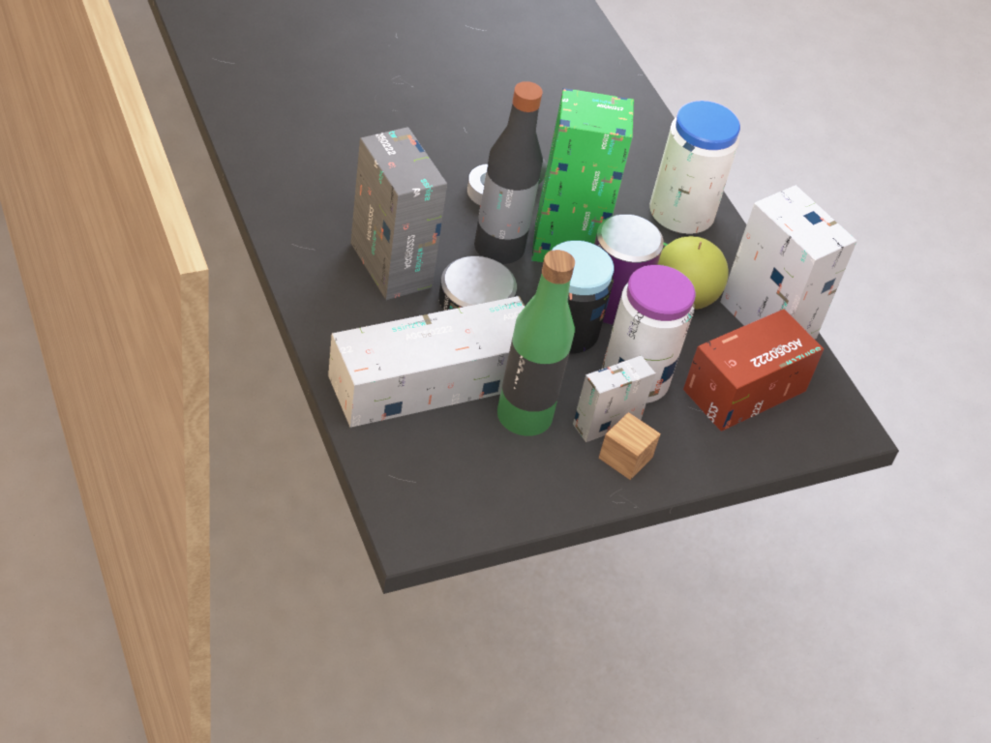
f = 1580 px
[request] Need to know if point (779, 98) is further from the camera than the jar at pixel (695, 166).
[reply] yes
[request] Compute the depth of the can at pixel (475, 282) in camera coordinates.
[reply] It's about 1.76 m away.
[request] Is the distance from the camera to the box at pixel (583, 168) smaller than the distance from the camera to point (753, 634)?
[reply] yes
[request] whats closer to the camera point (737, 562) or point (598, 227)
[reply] Going with point (598, 227).
